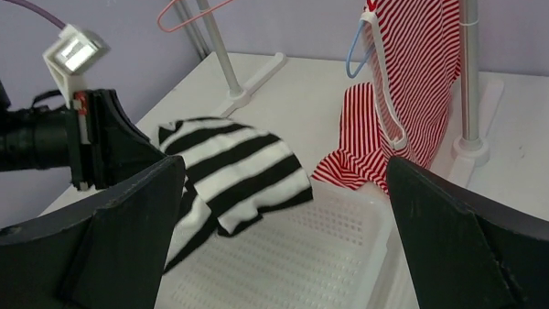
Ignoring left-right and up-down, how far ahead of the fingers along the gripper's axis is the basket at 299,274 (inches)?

3.4 inches

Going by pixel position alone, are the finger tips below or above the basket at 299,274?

above

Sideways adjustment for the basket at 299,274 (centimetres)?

1.9 centimetres to the right

